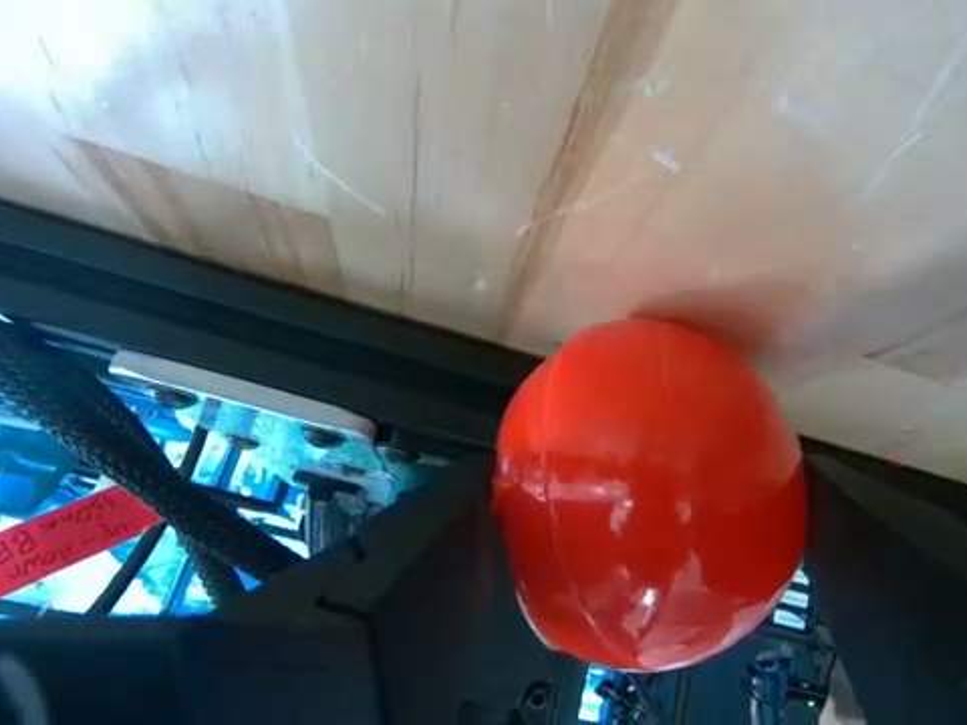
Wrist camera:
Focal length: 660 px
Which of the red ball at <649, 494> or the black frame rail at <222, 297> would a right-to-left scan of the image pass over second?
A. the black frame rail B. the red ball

A. the black frame rail

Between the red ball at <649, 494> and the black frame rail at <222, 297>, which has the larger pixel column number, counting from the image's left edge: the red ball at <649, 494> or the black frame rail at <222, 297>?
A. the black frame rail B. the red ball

B. the red ball

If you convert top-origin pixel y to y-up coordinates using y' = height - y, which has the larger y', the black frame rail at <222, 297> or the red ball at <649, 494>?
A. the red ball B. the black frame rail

B. the black frame rail

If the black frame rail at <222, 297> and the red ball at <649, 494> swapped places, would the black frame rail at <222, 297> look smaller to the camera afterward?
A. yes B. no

B. no

